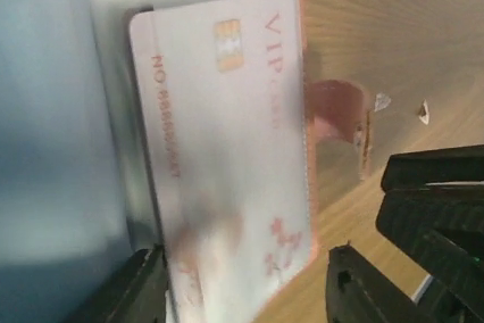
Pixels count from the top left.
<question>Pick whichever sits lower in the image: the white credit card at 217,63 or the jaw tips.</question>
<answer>the jaw tips</answer>
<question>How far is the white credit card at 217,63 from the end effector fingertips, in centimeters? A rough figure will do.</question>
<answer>5 cm</answer>
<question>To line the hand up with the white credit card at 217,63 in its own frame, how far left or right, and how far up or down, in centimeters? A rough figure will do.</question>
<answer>1 cm to the left, then 4 cm up</answer>
